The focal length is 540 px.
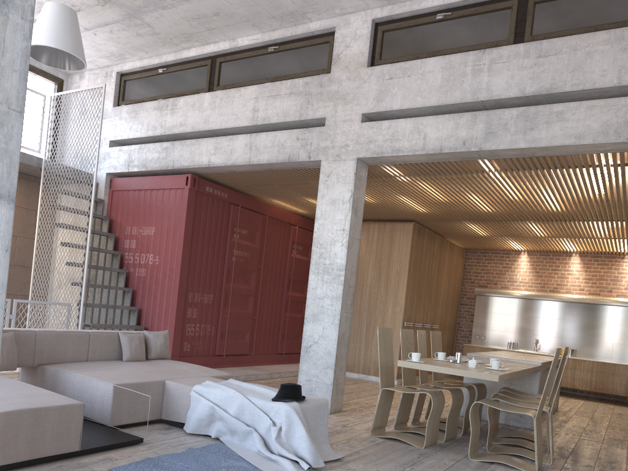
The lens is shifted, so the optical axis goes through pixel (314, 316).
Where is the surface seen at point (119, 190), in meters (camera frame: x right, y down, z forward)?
(-3.33, -2.16, 9.23)

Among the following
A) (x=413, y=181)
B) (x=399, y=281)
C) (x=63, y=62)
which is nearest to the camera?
(x=63, y=62)

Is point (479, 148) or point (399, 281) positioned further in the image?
point (399, 281)

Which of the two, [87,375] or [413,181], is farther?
[413,181]

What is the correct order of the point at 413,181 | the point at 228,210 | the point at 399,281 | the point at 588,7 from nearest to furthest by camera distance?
the point at 588,7 < the point at 413,181 < the point at 228,210 < the point at 399,281

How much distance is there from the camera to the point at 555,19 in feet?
18.8

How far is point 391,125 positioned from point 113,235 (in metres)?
5.09

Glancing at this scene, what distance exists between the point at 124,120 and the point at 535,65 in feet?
21.4

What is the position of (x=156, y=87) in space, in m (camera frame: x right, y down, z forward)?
(-2.60, -3.78, 8.86)

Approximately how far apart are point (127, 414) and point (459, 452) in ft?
10.8

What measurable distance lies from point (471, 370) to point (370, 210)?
216 inches

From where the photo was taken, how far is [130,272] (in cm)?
900

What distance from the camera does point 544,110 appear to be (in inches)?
222

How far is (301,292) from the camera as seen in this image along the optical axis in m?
11.5

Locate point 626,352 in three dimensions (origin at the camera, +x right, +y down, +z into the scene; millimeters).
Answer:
(6751, 787, 11619)

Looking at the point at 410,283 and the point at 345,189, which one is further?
the point at 410,283

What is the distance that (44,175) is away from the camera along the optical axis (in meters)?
9.23

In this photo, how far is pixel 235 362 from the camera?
32.1 ft

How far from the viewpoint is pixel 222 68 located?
8.13 m

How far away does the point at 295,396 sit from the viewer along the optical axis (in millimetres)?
4754

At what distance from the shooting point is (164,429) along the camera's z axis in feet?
16.9

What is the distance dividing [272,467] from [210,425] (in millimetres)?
1016

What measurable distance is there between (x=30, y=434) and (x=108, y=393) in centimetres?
118
